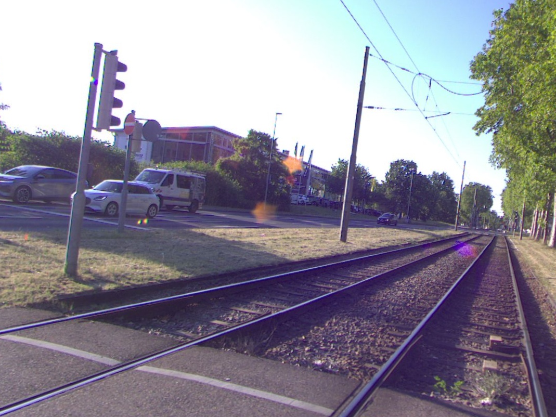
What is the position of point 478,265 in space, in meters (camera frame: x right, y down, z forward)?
(8.64, 2.38, 21.15)

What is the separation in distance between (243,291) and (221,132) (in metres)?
68.7

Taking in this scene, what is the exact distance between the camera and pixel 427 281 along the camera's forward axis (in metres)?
13.9

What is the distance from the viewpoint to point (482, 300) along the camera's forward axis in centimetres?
1147

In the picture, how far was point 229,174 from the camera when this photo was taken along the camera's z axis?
5537 centimetres

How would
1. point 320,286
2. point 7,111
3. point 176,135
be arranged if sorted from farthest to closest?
point 176,135 → point 7,111 → point 320,286

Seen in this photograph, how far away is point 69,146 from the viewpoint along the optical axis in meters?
33.6

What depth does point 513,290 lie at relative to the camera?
13.8 metres

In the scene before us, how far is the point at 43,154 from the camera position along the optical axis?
3231cm

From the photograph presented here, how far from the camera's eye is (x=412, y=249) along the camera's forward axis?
25730mm

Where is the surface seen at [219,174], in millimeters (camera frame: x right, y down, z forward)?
(-5256, -3036, 49036)

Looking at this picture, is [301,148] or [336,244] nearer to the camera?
[336,244]

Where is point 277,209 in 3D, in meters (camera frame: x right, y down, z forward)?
(0.14, 0.15, 59.30)

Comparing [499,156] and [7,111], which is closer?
[7,111]

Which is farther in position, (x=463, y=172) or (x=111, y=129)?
(x=463, y=172)

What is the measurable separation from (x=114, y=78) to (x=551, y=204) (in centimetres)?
5439

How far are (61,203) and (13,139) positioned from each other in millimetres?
10638

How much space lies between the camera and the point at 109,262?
9735mm

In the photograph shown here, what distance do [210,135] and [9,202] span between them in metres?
53.5

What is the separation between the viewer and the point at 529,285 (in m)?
15.2

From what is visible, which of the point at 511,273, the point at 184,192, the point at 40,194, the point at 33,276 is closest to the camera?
the point at 33,276

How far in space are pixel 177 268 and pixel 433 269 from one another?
10447 millimetres

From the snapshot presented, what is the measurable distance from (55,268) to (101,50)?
3332 mm
